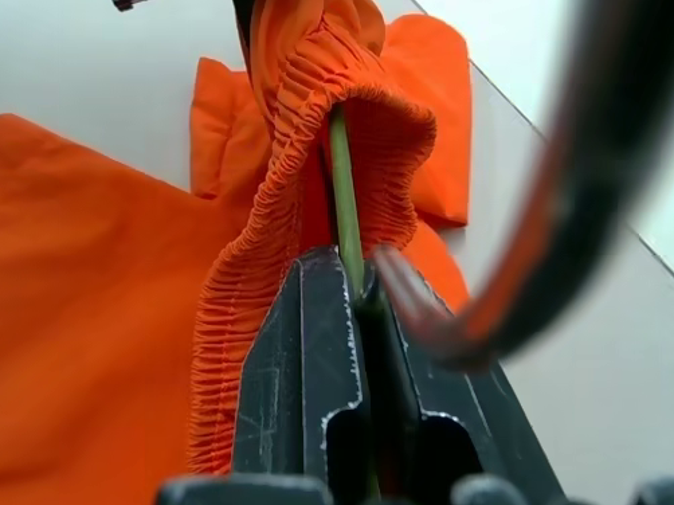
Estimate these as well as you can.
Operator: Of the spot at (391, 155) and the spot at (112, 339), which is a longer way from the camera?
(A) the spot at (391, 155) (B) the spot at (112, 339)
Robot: B
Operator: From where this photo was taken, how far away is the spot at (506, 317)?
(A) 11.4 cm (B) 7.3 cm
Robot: B
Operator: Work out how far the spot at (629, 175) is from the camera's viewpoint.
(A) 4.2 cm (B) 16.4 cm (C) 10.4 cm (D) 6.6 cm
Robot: D
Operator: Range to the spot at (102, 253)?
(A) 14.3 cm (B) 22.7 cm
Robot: B
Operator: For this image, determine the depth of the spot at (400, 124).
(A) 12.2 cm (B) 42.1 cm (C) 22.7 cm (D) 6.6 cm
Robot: A
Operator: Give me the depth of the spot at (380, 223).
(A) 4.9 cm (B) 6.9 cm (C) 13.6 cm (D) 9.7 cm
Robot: C
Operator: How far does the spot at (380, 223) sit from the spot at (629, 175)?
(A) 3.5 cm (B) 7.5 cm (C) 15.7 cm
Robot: B
